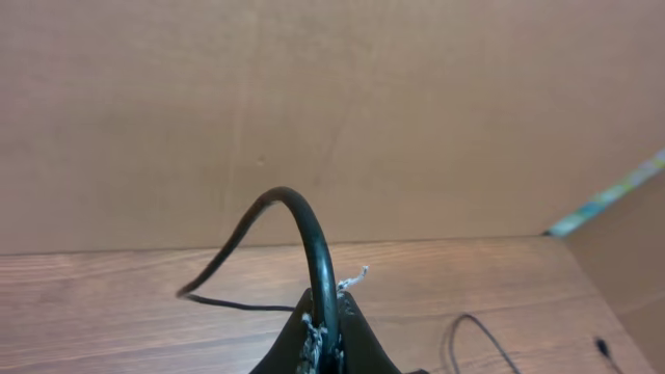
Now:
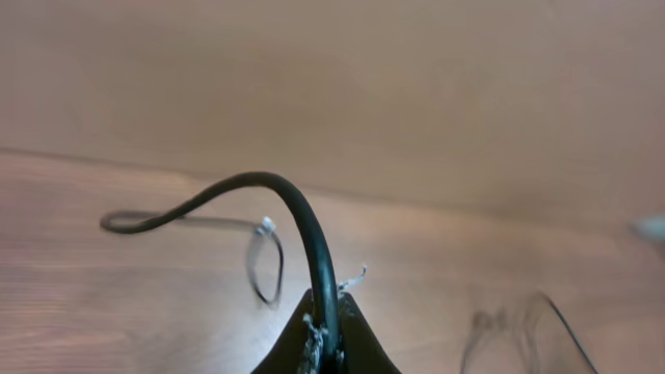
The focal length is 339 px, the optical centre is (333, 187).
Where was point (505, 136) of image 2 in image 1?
[385, 166]
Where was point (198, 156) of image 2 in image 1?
[83, 232]
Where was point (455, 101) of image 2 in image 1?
[322, 141]
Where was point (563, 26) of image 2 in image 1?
[387, 64]
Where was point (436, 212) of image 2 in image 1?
[352, 249]
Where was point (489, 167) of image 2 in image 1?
[385, 197]
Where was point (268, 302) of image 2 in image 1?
out of view
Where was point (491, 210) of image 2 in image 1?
[407, 237]
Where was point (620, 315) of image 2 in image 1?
[546, 318]
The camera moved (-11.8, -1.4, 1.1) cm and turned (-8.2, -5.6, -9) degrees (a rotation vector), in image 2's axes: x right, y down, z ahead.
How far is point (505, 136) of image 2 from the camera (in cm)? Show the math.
In image 1: (385, 166)
Lens distortion: small
Corrected for the turn = (385, 166) rotated by (8.2, 5.6, 9) degrees = (427, 127)
Parallax in x = 427 - 505 = -78 px
Pixels from centre = 427 - 333 = 94 px
Depth = (focal length * move right - pixels from centre * move ahead) / parallax = (339 * (-11.8) - 94 * 1.1) / (-78) = (-4000.2 - 103.4) / (-78) = -4103.6 / (-78) = 52.6 cm
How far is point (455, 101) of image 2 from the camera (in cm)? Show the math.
In image 1: (322, 141)
Lens distortion: small
Corrected for the turn = (322, 141) rotated by (8.2, 5.6, 9) degrees = (367, 92)
Parallax in x = 367 - 455 = -88 px
Pixels from centre = 367 - 333 = 34 px
Depth = (focal length * move right - pixels from centre * move ahead) / parallax = (339 * (-11.8) - 34 * 1.1) / (-88) = (-4000.2 - 37.4) / (-88) = -4037.6 / (-88) = 45.9 cm
